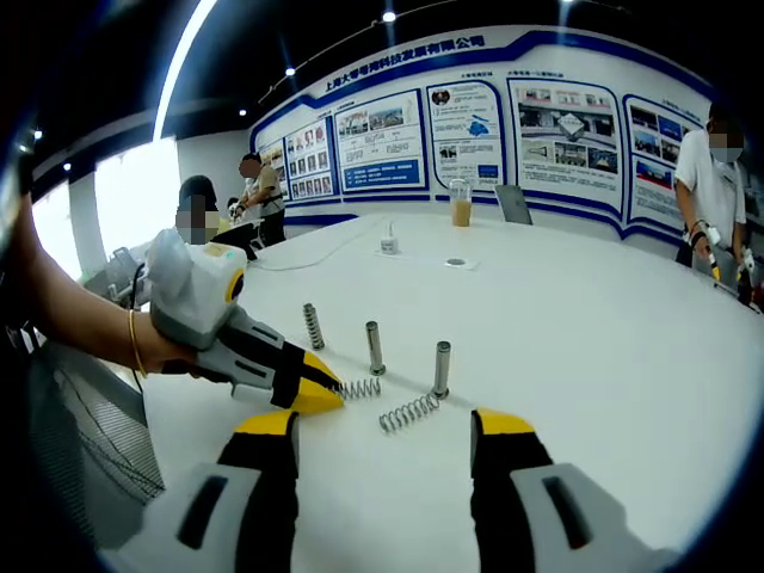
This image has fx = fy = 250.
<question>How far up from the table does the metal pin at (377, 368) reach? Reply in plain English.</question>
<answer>The metal pin at (377, 368) rises 0.055 m from the table.</answer>
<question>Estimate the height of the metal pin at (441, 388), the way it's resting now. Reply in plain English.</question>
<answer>The metal pin at (441, 388) rises 0.057 m from the table.</answer>
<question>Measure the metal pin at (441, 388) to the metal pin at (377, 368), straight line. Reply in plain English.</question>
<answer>The estimated distance from the metal pin at (377, 368) to the metal pin at (441, 388) is 0.069 m.</answer>
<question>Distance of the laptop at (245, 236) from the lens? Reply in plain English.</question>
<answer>In camera coordinates, the laptop at (245, 236) has a depth of 0.671 m.</answer>
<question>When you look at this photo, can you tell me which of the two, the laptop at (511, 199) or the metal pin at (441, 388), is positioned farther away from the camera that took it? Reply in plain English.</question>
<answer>As for the laptop at (511, 199) and the metal pin at (441, 388), the farther away is the laptop.</answer>
